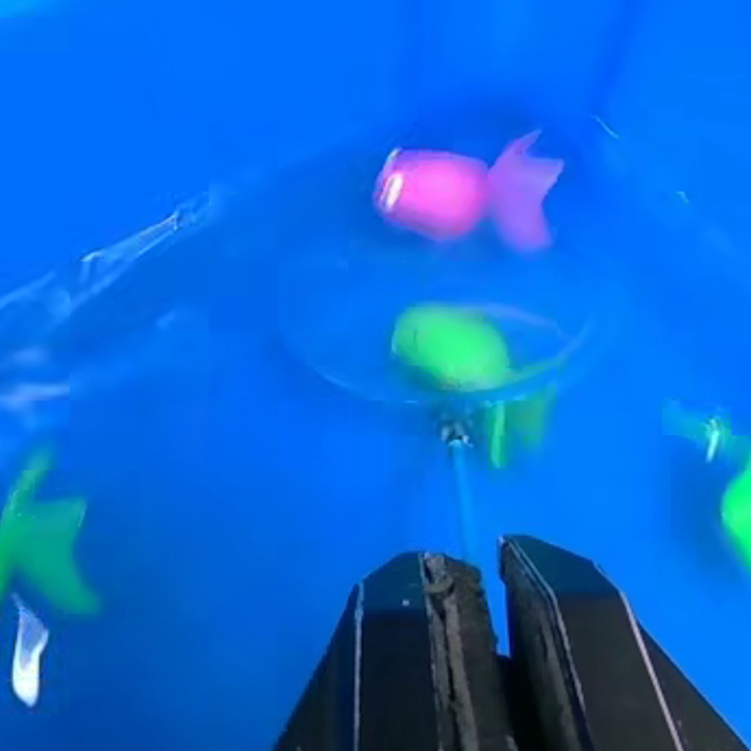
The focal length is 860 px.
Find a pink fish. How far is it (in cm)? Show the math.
Location: (464, 192)
Edges: (380, 172), (544, 193)
Size in pixels = √((544 − 380)² + (193 − 172)²) = 165 px
Physical size ≈ 3.5 cm
Depth = focal length × physical size / size in pixels = 860 × 3.5 / 165 = 18.2 cm
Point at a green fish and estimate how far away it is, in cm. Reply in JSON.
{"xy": [449, 342], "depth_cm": 16.7}
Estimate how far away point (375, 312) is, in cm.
17.3
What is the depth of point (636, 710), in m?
0.064
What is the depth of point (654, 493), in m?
0.156
